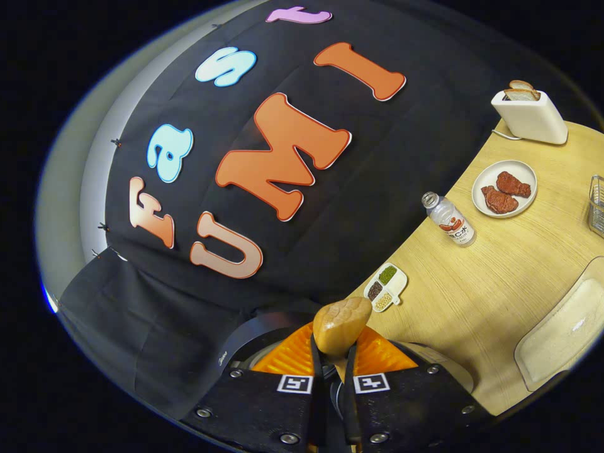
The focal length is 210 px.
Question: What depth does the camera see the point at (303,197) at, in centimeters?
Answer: 64 cm.

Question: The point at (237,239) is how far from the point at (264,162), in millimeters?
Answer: 348 mm.

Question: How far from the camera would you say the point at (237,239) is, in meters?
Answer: 0.75 m.

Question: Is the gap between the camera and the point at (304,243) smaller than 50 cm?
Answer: No.

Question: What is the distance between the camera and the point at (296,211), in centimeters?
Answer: 66 cm.

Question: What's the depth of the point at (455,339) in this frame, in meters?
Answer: 0.27 m.

